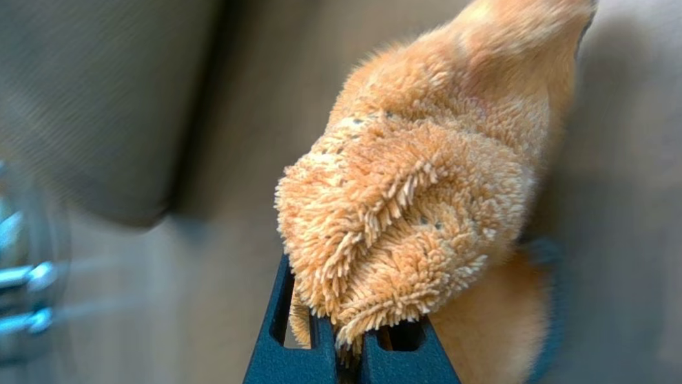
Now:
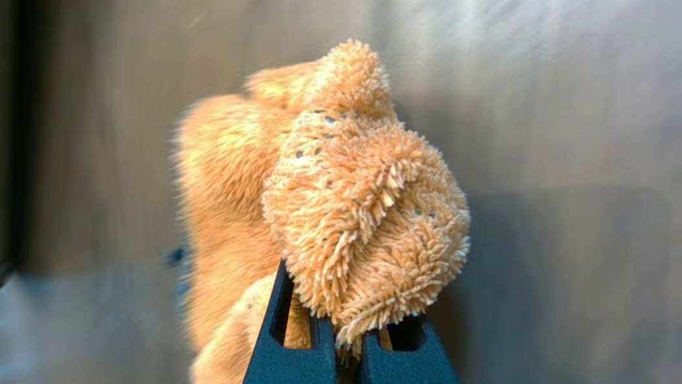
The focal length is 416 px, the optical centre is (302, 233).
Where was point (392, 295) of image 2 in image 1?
moved
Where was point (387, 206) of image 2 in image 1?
moved
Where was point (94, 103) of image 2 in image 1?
[316, 52]
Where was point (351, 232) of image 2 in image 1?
moved
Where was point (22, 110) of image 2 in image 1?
[215, 57]
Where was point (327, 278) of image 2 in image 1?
moved
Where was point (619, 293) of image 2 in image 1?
out of view
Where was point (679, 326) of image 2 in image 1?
out of view
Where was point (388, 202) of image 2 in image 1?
moved
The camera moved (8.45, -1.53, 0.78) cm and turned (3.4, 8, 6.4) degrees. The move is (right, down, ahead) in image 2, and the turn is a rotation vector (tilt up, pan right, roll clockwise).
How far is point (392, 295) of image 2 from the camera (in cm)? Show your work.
Same point in image 1: it moved, so can't triangulate
Estimated depth ≈ 8.4 cm
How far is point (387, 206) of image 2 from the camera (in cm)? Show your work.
Same point in image 1: it moved, so can't triangulate
Estimated depth ≈ 8.7 cm
